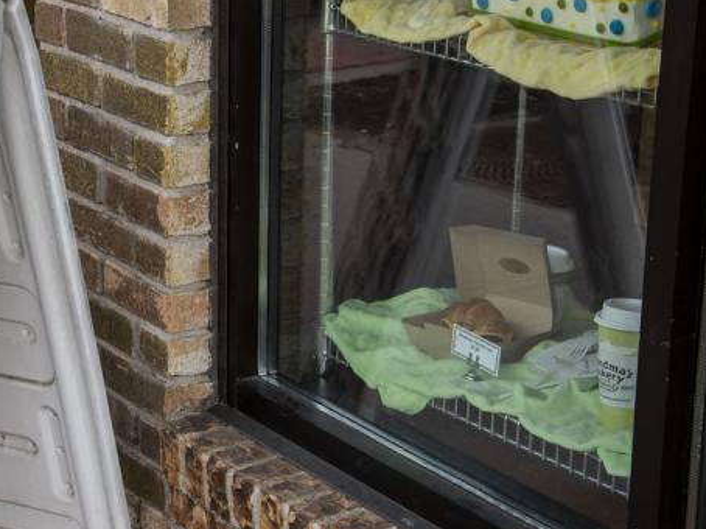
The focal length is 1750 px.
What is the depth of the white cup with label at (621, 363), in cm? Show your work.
Edges: (619, 297), (611, 426)
Actual size ≈ 19.7 cm
Size in the image = √((619 − 611)² + (426 − 297)²) = 129 px
Distance from the camera = focal length × actual size ÷ size in the image = 1750 × 19.7 ÷ 129 = 267.2 cm
